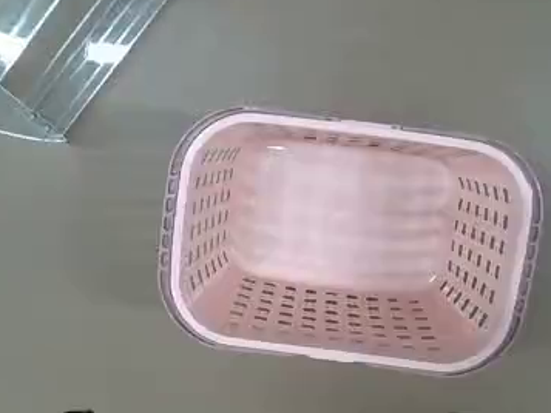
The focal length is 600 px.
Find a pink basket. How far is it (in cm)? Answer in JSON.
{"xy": [204, 222], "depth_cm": 54.4}
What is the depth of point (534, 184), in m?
0.481
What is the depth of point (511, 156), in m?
0.469
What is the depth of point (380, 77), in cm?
63.1
